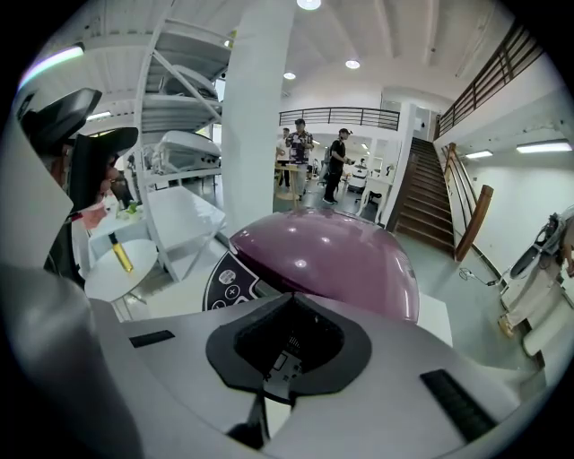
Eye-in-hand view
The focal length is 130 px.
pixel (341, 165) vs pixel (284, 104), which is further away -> pixel (284, 104)
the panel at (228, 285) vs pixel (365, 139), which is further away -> pixel (365, 139)
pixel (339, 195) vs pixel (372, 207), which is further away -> pixel (339, 195)
